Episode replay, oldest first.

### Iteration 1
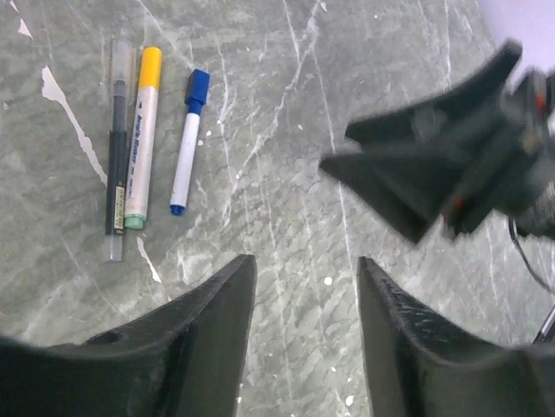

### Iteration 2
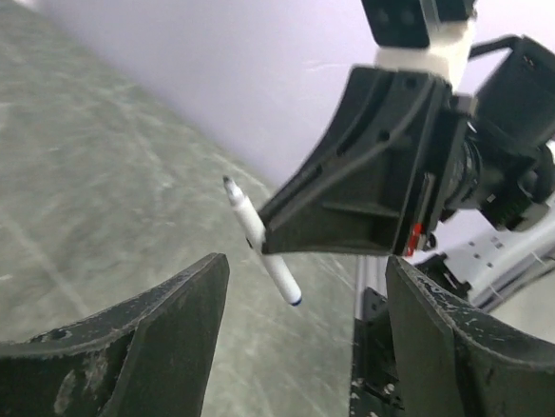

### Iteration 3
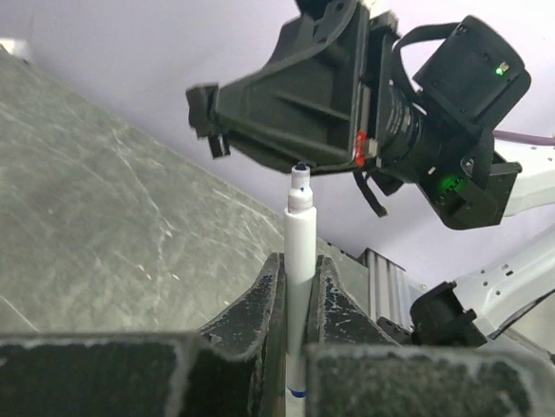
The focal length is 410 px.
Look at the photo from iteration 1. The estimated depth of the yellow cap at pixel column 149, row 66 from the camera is 283 millimetres.
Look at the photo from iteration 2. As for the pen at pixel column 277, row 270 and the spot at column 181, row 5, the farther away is the spot at column 181, row 5.
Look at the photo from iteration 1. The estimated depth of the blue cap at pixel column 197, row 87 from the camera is 295 millimetres.
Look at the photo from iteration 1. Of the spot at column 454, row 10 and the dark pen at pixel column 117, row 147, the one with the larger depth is the spot at column 454, row 10.
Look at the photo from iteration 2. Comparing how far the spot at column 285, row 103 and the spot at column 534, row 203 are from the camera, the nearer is the spot at column 534, row 203.
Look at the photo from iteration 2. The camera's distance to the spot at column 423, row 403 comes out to 91 millimetres.
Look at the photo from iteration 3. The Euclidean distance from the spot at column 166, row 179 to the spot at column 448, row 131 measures 457 millimetres.
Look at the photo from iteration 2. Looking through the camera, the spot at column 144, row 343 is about 84 millimetres away.
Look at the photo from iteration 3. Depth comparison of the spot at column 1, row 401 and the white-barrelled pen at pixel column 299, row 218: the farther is the white-barrelled pen at pixel column 299, row 218.
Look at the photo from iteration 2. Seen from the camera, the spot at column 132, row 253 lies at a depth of 444 millimetres.
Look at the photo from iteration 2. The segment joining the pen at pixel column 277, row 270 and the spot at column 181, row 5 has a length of 654 millimetres.
